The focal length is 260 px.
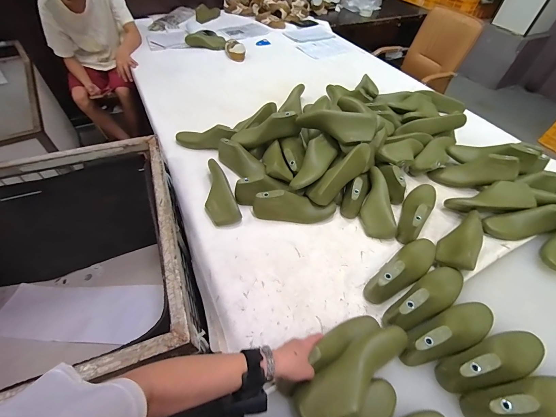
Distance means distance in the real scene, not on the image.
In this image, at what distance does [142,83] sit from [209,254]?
3.136 feet

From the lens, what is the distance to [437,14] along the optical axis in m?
1.935

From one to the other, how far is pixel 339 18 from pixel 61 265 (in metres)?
2.647

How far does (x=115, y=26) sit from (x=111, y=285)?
60.45 inches

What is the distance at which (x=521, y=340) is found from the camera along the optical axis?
22.01 inches

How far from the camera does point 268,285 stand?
0.664 m

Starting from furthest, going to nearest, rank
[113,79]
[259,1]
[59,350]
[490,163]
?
[259,1], [113,79], [59,350], [490,163]

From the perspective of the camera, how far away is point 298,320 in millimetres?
610

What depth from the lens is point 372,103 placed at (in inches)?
43.39

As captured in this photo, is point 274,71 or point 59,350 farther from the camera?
point 274,71

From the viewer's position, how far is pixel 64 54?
1581 mm

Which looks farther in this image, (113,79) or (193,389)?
(113,79)

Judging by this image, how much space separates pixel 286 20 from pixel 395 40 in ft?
3.424

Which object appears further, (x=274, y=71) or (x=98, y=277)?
(x=274, y=71)

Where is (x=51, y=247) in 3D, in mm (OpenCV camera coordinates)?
(-882, 152, 1034)

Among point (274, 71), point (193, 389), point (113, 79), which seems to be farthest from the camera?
point (113, 79)

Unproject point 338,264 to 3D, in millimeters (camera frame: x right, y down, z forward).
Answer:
(160, 148, 705)

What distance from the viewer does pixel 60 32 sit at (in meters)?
1.471

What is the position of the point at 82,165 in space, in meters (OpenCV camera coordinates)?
(-0.608, -0.133, 0.824)

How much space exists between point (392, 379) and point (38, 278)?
4.382ft

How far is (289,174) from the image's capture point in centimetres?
82.7

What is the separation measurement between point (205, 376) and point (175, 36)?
187.0 centimetres

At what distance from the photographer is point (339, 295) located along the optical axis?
0.650 metres
